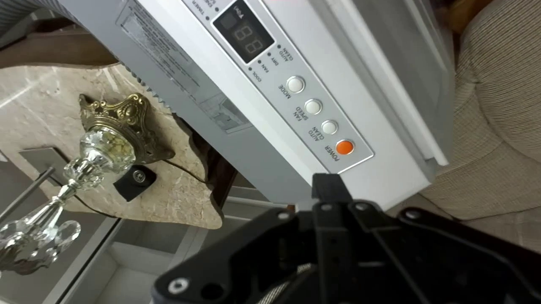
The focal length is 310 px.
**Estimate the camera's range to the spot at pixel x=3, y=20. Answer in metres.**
0.576m

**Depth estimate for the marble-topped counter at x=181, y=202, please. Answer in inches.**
35.2in

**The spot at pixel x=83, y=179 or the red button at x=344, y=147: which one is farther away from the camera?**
the spot at pixel x=83, y=179

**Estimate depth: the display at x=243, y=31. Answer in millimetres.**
233mm

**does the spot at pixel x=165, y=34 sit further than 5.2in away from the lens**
yes

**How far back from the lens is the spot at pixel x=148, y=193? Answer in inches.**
35.5in

